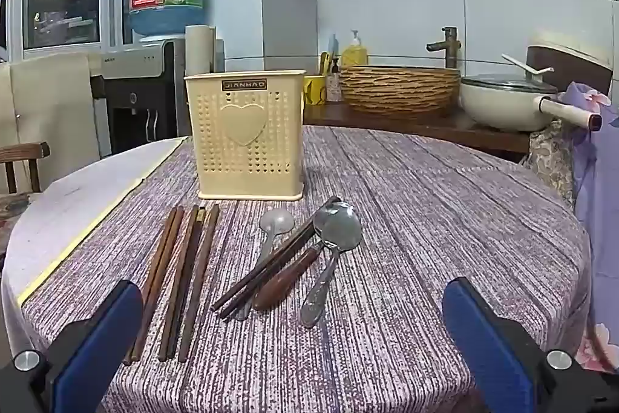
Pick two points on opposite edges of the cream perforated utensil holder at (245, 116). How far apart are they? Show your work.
Real span ~ 13.1 cm
Edges: (193, 135), (301, 135)
Apparent span = 301 - 193 = 108 px
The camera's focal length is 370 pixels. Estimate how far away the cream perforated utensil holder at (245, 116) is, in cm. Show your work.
Depth = focal length * real span / apparent span = 370 * 13.1 / 108 = 44.9 cm
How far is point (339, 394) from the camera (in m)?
0.18
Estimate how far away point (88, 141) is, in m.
1.12
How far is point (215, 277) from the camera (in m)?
0.30
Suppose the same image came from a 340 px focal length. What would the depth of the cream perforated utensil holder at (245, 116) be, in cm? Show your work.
Depth = focal length * real span / apparent span = 340 * 13.1 / 108 = 41.2 cm
